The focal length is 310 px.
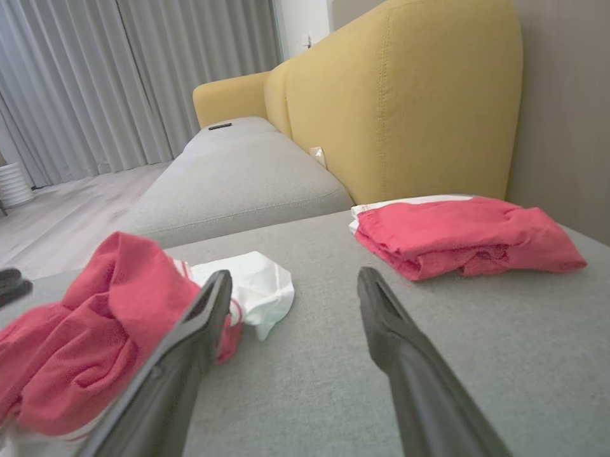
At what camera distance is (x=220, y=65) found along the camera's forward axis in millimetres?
3492

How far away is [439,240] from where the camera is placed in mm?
275

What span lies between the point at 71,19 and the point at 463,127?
406.2cm

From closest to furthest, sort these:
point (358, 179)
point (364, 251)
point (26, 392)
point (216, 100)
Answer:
1. point (26, 392)
2. point (364, 251)
3. point (358, 179)
4. point (216, 100)

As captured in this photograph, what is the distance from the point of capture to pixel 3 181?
270.0cm

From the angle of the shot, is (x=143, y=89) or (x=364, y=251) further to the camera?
(x=143, y=89)

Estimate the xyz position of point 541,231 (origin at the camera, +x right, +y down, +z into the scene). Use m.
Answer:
(0.200, 0.003, 0.270)

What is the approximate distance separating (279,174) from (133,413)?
0.774m

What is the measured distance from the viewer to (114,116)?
3.440 m

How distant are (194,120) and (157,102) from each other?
1.393 feet

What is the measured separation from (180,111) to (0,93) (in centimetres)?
185.8

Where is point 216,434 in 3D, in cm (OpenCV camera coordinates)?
(-5.4, 12.8, 18.1)

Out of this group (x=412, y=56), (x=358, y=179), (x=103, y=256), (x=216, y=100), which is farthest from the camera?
(x=216, y=100)

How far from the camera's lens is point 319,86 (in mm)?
939

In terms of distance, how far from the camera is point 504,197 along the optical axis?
0.725 meters

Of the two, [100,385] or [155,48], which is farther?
[155,48]

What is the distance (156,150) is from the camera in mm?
3657

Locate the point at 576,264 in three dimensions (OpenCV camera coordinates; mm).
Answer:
(241, 32, 280)

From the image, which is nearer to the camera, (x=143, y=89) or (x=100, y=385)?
(x=100, y=385)

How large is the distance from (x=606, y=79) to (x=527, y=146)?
0.175 meters

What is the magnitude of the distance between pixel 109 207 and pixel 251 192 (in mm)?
1991

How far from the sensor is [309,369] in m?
0.216

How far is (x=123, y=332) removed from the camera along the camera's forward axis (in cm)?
19.9
